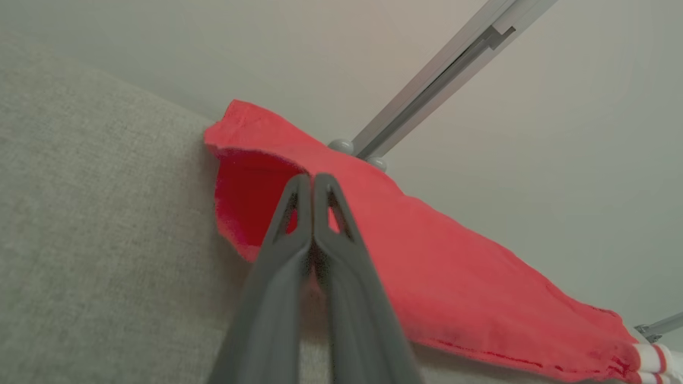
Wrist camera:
pixel (138, 325) camera distance: 128 millimetres
pixel (582, 335) depth (from camera): 279 millimetres
pixel (616, 233) distance to camera: 802 millimetres
pixel (158, 189) depth value: 168 millimetres
pixel (122, 137) distance from viewpoint: 176 millimetres
line length pixel (616, 233) to pixel (582, 335): 659 millimetres
pixel (659, 86) depth estimate: 544 millimetres
direct distance pixel (659, 86)–pixel (138, 325): 708 millimetres
